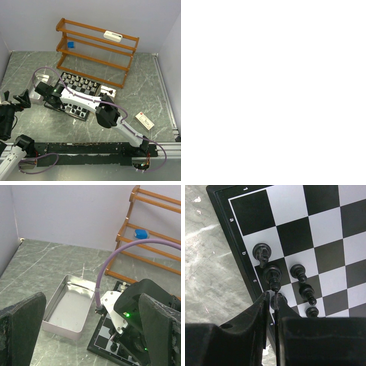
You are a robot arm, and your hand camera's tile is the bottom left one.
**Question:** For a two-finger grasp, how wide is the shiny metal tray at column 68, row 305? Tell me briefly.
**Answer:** It's about 0.125 m across.

